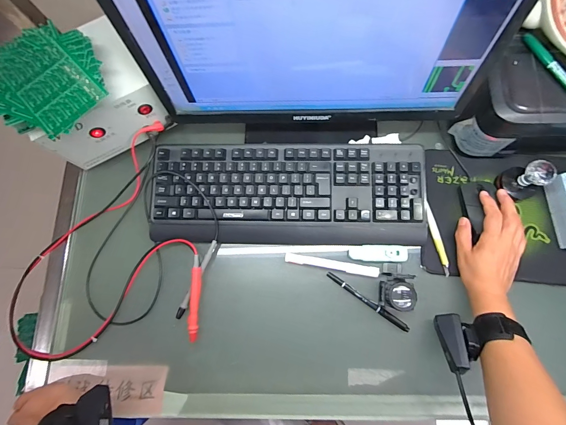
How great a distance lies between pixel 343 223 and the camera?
45.5 centimetres

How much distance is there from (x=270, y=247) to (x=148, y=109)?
0.943ft

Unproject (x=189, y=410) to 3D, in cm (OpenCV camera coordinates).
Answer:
(-13.6, 28.9, 43.8)

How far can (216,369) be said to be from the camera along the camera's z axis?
446mm

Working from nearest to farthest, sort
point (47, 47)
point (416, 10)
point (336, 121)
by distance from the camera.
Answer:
point (416, 10) < point (47, 47) < point (336, 121)

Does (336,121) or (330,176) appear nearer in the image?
(330,176)

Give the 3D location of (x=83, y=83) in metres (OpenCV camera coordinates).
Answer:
(-0.250, -0.162, 0.375)

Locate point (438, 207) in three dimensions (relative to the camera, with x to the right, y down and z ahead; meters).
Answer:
(0.249, -0.007, 0.470)

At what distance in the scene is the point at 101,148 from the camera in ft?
1.597

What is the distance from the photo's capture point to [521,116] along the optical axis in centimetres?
38.1

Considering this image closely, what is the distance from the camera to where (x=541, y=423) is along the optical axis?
0.272 meters

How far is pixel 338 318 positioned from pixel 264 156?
27.7cm

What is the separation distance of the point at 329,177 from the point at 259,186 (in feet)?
0.361

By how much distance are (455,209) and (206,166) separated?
1.317 feet

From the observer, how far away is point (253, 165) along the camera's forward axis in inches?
18.48

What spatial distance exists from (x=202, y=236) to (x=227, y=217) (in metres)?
0.053

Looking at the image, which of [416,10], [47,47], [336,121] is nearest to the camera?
[416,10]

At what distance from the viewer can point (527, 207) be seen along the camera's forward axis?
0.464 m

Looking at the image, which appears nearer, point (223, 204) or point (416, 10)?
point (416, 10)

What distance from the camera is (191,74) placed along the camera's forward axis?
384 mm

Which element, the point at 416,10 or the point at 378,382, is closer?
the point at 416,10

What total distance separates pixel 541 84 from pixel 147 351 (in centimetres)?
67.1

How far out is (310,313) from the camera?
1.497 ft
